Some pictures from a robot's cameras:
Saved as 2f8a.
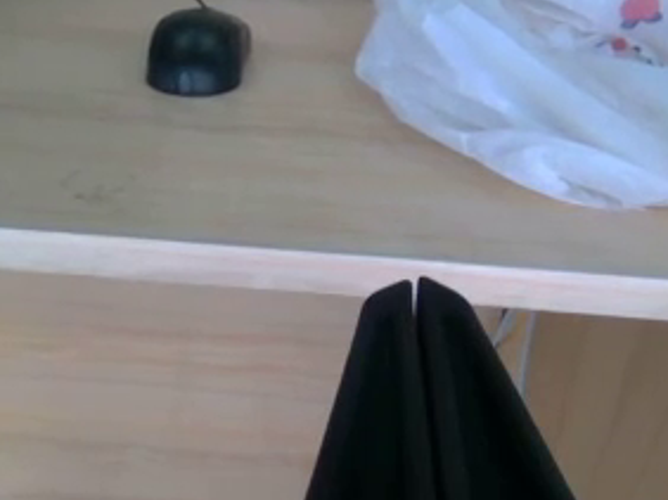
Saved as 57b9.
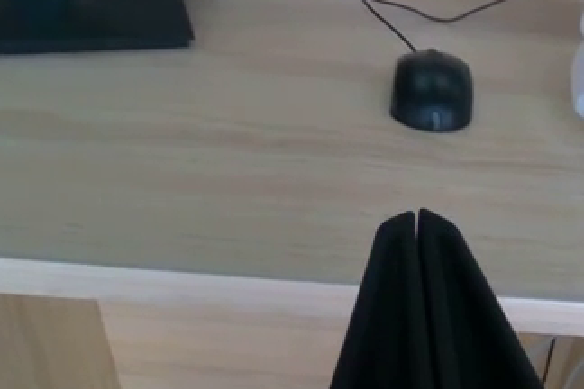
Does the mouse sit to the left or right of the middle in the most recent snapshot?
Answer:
right
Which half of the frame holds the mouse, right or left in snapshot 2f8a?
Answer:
left
